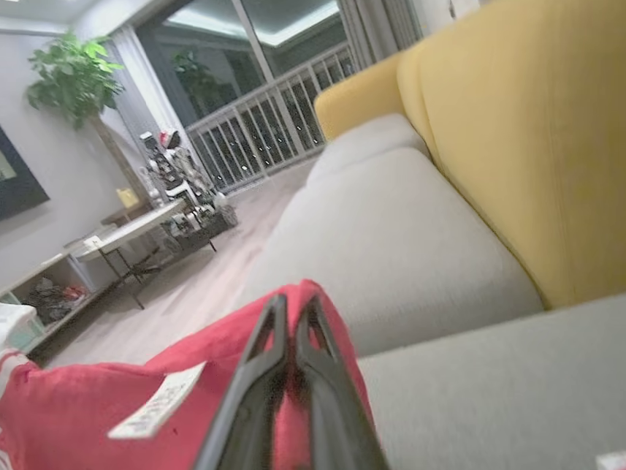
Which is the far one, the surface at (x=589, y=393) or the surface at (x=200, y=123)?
the surface at (x=200, y=123)

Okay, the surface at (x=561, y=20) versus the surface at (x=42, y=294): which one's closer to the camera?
the surface at (x=561, y=20)

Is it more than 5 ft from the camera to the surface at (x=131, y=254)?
yes

